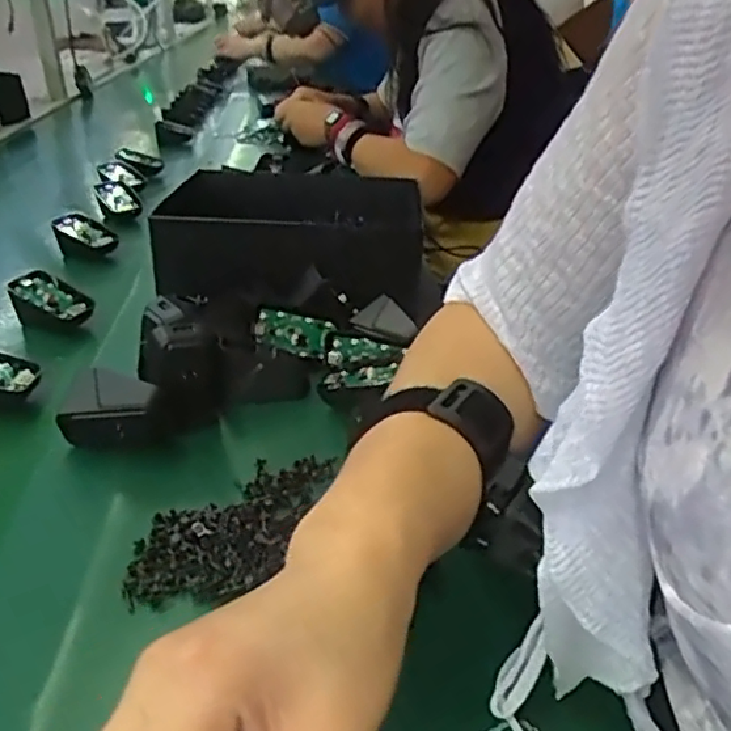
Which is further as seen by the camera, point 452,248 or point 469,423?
point 452,248

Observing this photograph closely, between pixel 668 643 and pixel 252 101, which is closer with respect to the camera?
pixel 668 643

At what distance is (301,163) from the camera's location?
38.88 inches

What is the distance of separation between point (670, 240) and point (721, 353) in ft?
0.119

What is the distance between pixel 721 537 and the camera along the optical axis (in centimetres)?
18.7

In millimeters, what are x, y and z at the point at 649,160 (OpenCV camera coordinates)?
(89, -64, 237)

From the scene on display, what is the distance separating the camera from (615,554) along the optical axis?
10.48 inches

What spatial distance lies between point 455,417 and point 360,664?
0.397ft

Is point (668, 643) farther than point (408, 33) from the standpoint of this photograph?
No

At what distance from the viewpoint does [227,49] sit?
187.7 cm

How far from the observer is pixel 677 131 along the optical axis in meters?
0.224

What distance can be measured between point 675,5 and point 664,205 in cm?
6.2

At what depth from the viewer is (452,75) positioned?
0.991m

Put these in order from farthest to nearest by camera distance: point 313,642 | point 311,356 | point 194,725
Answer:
1. point 311,356
2. point 313,642
3. point 194,725

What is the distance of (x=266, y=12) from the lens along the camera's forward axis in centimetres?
196.9

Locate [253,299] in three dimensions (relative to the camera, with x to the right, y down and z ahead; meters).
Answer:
(-0.087, -0.051, 0.568)

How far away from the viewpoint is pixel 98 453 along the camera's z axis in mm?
447

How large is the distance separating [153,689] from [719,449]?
0.161 m

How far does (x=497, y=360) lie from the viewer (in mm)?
383

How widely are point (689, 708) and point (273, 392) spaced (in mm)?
329

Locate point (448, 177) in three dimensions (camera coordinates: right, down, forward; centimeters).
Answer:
(11.3, -25.6, 102.0)

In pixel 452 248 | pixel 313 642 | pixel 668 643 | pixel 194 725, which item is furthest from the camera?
pixel 452 248

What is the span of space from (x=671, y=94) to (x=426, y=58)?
852 millimetres
